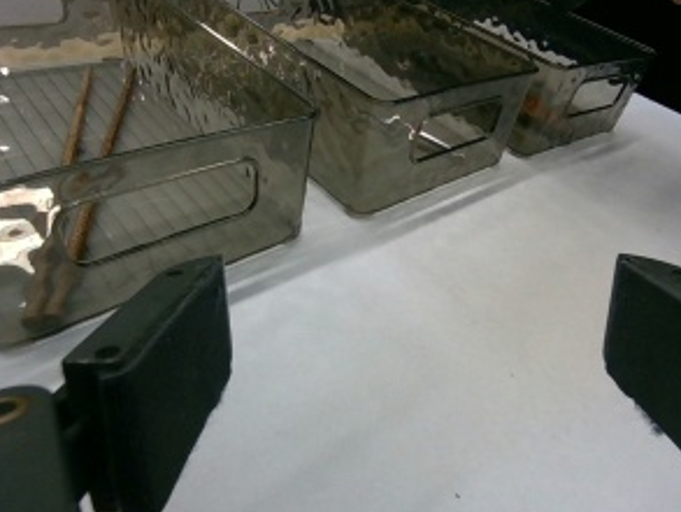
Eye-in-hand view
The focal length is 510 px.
What's the range from the camera to the point at (468,420)?
211 millimetres

Looking at this photo, what's the depth of the point at (242,238)?
254 millimetres

is the point at (54,5) closer than 500 millimetres to the camera
Return a boolean.
true

